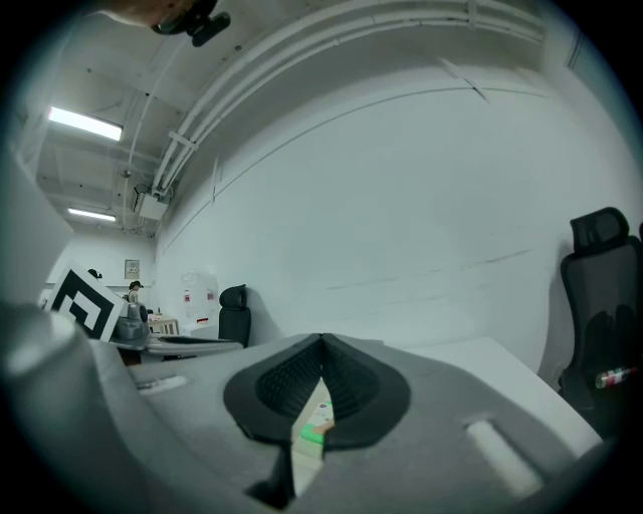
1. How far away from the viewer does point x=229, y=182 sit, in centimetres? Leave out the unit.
131.0
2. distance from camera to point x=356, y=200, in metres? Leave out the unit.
0.732
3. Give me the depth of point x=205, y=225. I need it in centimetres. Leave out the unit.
144.4
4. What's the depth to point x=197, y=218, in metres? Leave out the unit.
1.595
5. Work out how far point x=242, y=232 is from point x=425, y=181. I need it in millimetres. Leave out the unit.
1232
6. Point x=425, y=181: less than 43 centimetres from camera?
no
